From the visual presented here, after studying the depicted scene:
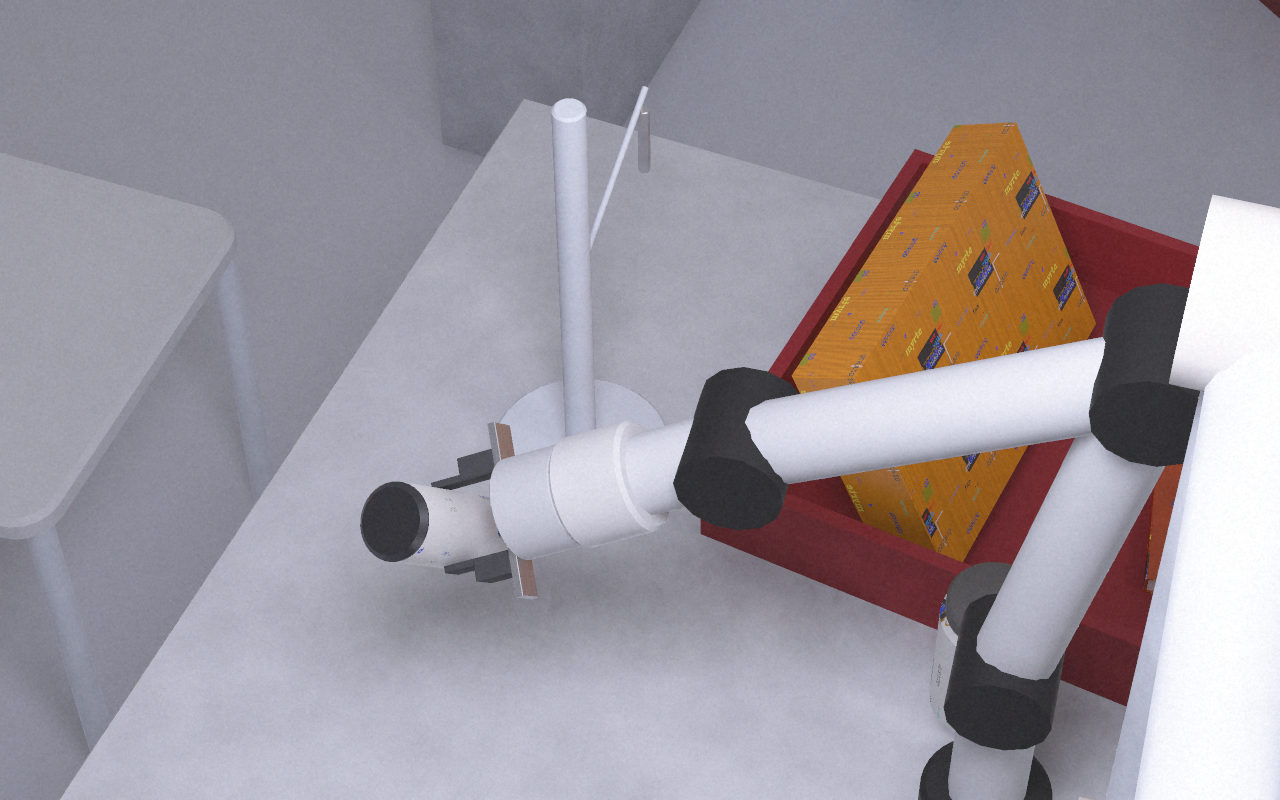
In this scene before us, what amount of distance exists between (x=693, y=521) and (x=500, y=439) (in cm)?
33.0

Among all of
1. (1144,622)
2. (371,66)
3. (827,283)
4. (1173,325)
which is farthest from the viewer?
(371,66)

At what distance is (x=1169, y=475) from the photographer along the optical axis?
2.047 meters

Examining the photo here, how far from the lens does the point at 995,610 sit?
1.678 metres

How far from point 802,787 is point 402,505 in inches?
15.17

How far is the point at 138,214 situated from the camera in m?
2.666

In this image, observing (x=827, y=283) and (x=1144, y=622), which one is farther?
(x=827, y=283)

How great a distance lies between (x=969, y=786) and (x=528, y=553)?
35.1 cm

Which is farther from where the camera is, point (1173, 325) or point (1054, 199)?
point (1054, 199)

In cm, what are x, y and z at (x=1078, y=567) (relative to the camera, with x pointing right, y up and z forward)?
(26.7, -10.2, 159.4)

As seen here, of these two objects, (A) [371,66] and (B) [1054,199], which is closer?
(B) [1054,199]

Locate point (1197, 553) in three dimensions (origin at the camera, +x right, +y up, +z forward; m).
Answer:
(0.264, -0.073, 1.241)

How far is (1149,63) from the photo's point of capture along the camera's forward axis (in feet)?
11.466

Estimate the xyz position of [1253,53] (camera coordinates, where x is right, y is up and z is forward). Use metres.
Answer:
(0.822, 0.464, 3.507)

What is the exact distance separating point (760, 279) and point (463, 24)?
1.113m

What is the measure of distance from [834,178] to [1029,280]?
1.314 m

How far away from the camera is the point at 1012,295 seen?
2.034 metres

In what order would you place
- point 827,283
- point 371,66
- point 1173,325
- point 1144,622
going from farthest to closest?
point 371,66 > point 827,283 > point 1144,622 > point 1173,325

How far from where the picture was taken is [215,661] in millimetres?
1960

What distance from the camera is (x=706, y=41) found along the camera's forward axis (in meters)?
3.530

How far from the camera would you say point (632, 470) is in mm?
1680

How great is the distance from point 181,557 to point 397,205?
601 mm

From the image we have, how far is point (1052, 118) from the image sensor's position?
3.425m
